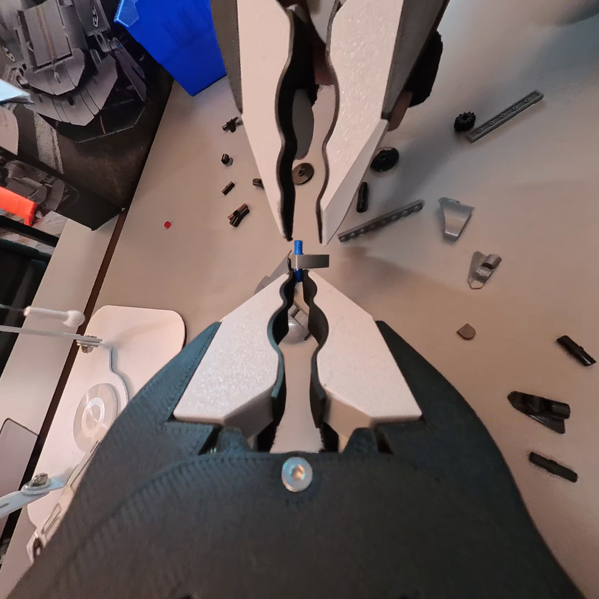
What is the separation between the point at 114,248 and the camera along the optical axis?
34.8cm

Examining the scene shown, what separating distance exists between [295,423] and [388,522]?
0.482 ft

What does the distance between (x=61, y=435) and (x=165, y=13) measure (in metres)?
0.484

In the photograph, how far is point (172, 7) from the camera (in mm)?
282

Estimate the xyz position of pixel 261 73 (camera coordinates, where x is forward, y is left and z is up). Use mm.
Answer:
(112, 17, 101)

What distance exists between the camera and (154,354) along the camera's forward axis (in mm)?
253

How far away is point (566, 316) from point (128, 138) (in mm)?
514

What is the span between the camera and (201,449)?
57mm

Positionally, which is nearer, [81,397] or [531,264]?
[531,264]

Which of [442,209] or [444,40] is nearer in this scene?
[442,209]

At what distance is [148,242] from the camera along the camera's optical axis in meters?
0.317

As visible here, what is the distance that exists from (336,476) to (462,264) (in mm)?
163

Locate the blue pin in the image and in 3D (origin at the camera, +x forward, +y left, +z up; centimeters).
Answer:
[298, 247], at (14.2, 0.0, 2.9)

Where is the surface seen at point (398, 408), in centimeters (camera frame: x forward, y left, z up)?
(6.5, -2.6, -2.8)

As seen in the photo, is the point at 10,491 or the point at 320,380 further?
the point at 10,491

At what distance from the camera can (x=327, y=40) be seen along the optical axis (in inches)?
3.85

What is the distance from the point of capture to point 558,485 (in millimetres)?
120

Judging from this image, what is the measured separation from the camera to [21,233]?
1377mm
